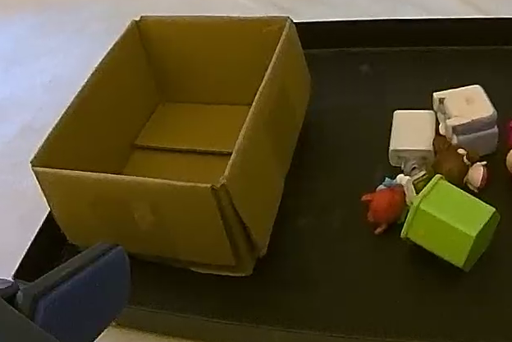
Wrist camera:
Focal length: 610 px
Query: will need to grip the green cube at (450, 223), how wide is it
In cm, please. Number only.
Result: 5.7
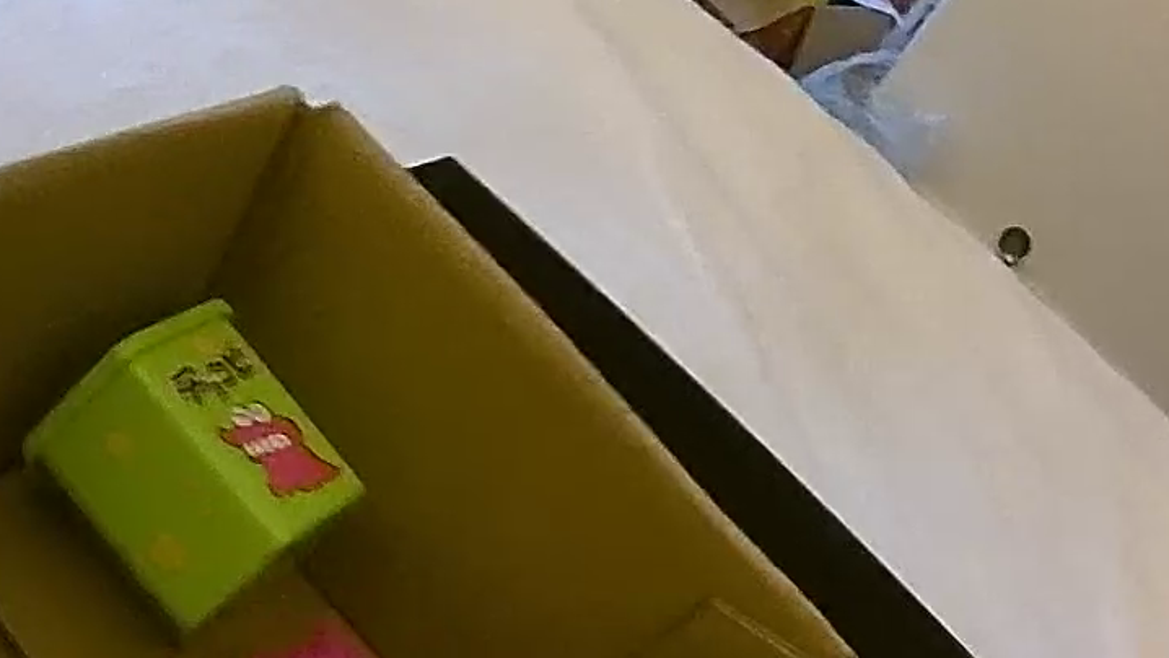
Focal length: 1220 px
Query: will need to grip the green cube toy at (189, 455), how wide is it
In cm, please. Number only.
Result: 4.5
